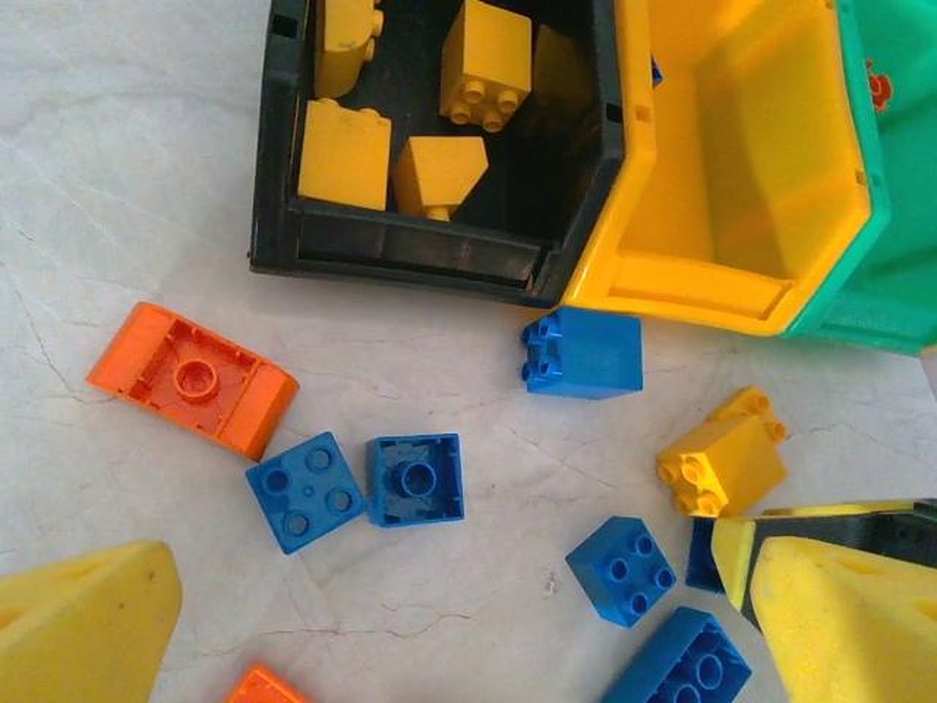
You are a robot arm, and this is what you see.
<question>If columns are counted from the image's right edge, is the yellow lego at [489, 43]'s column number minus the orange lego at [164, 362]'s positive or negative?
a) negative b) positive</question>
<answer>a)</answer>
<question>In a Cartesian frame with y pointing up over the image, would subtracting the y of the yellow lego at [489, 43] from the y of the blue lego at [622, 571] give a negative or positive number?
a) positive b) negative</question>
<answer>b)</answer>
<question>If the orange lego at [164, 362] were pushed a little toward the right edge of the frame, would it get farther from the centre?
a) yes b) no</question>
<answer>b)</answer>
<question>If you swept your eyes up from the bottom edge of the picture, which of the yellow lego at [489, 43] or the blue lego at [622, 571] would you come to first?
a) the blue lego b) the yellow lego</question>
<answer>a)</answer>
